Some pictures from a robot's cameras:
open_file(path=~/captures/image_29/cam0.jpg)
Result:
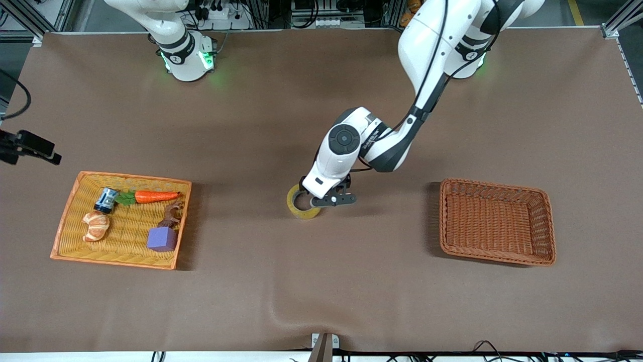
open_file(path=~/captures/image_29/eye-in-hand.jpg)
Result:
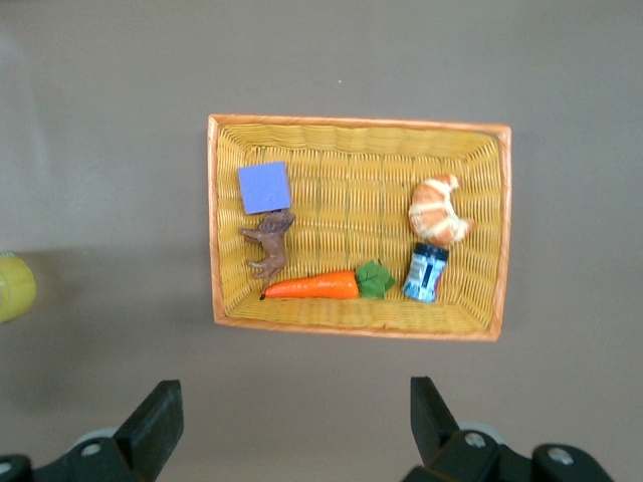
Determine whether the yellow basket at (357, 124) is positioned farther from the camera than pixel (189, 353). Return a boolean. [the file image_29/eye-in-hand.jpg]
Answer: false
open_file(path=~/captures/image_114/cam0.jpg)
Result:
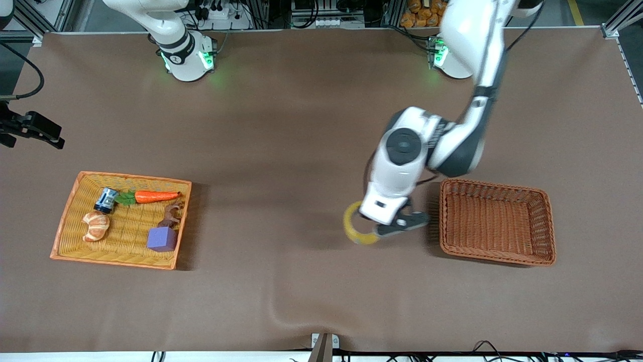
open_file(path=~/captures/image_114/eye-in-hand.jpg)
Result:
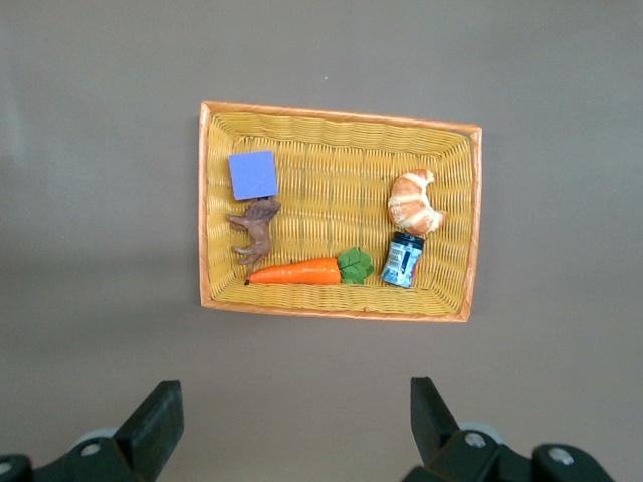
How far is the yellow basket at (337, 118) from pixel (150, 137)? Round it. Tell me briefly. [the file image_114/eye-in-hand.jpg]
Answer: Pixel (150, 137) lies at a distance from the yellow basket at (337, 118) of about 28 cm.
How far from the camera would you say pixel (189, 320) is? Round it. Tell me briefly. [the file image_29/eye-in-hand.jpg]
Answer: Measured from the camera, pixel (189, 320) is 59 cm away.
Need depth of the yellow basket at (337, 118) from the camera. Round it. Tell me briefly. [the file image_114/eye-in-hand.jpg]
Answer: Measured from the camera, the yellow basket at (337, 118) is 52 cm away.
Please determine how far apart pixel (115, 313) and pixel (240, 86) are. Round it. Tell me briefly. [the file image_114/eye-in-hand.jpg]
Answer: The vector from pixel (115, 313) to pixel (240, 86) has a length of 39 cm.
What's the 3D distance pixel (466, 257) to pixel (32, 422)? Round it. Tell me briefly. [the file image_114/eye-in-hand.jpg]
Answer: From pixel (466, 257) to pixel (32, 422) it is 71 cm.
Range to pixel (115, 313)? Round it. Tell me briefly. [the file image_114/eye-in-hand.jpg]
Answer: Pixel (115, 313) appears at a camera distance of 59 cm.
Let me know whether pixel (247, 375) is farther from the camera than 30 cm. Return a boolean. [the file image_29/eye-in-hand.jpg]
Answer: true
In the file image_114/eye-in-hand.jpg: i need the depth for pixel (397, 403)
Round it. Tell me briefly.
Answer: Along the camera's viewing axis, pixel (397, 403) is 63 cm out.
